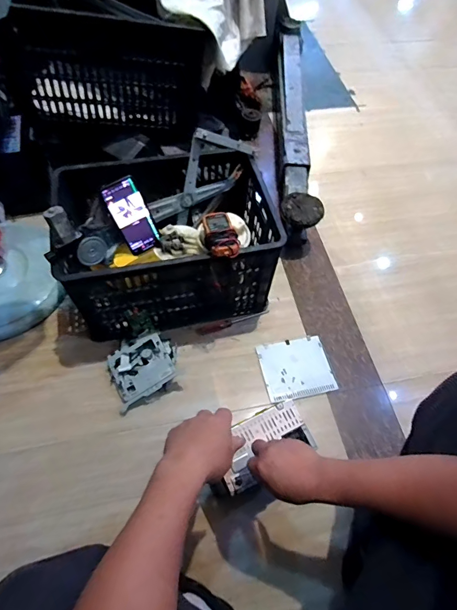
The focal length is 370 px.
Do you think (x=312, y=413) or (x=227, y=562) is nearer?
(x=227, y=562)

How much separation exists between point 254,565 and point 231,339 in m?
0.505

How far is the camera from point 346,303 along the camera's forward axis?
1080 millimetres

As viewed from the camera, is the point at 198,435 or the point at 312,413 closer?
the point at 198,435

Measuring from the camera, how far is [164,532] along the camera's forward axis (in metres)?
0.350

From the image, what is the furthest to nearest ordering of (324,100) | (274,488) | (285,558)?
(324,100) > (285,558) > (274,488)

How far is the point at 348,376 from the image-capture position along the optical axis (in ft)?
3.144

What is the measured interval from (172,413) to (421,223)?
1.095 meters

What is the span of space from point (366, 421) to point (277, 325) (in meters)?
0.327

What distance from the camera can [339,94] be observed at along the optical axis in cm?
177.1

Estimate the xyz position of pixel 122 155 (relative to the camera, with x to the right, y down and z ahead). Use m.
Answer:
(-0.302, -0.425, 1.073)

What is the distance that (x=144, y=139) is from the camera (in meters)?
1.069

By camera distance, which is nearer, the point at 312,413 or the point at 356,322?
the point at 312,413

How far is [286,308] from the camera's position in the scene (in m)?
1.066

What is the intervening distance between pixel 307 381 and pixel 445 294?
1.771 feet

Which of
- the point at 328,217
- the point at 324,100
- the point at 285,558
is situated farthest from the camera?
the point at 324,100

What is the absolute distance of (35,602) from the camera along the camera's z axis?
332 mm

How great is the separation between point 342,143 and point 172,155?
2.571 feet

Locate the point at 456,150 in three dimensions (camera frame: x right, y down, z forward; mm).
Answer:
(909, -613, 1484)

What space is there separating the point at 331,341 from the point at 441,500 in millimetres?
625

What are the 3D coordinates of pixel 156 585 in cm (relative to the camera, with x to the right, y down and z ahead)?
(-6.2, 24.2, 32.0)

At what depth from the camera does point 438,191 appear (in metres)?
1.348

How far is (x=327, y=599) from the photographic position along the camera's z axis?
0.699m
